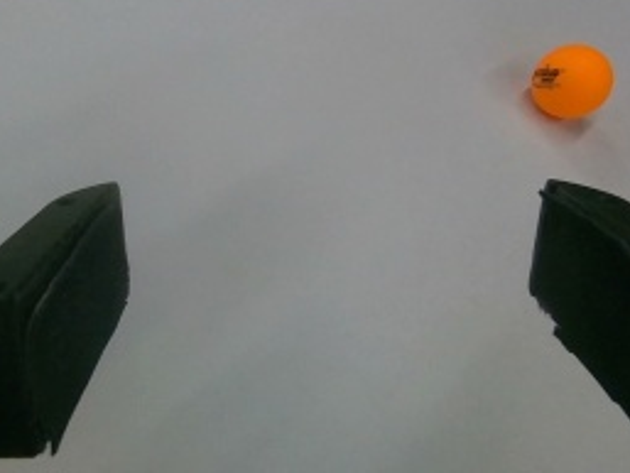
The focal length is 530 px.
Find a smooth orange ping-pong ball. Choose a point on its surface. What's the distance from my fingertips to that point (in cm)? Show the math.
Where the fingertips would meet: pixel (325, 209), depth ≈ 11.2 cm
Smooth orange ping-pong ball: pixel (569, 84), depth ≈ 27.4 cm
Ahead = object depth - fingertip depth = 27.4 - 11.2 = 16.2 cm
Right of the fingertips ≈ 14.3 cm
Down from the fingertips ≈ -5.5 cm
Total distance = √(ahead² + right² + down²) = √(16.2² + 14.3² + (-5.5)²) = 22.3 cm
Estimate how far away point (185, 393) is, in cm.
17.6
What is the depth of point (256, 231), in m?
0.22
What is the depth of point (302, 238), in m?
0.22
